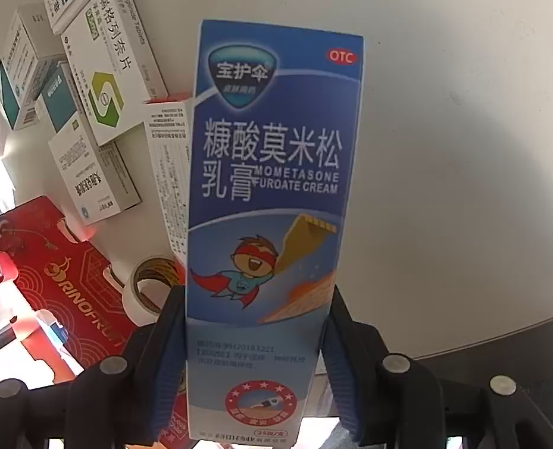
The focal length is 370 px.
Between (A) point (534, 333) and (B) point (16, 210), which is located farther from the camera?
(B) point (16, 210)

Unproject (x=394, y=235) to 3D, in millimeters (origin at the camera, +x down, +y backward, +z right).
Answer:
(6, -176, 58)

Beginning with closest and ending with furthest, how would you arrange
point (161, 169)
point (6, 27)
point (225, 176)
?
point (225, 176), point (161, 169), point (6, 27)

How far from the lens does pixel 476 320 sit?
169 mm

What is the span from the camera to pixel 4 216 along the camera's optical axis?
311mm

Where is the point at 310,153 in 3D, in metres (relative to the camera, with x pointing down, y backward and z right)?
(-0.018, -0.090, 0.008)

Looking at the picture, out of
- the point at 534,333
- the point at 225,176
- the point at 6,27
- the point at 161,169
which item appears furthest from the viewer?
the point at 6,27

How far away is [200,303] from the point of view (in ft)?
0.337

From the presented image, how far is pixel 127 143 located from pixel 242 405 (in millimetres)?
199

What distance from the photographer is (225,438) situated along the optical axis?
0.384 ft

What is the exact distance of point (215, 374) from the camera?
11.0 cm

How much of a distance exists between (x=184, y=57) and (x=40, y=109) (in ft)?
0.549

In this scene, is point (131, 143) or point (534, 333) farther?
point (131, 143)

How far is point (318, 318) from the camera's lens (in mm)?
104

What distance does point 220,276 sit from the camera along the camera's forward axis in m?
0.100

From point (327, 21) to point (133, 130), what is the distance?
15.4cm

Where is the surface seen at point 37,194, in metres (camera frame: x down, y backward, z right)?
(-0.033, -0.381, -0.288)

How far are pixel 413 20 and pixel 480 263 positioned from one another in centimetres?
11.3

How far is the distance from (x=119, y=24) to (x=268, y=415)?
21.5 centimetres

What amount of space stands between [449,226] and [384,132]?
0.053 meters

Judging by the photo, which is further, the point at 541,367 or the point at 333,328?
the point at 541,367

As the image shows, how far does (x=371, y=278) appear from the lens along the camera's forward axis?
19.3 centimetres

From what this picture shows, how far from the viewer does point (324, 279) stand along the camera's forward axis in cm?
10.0
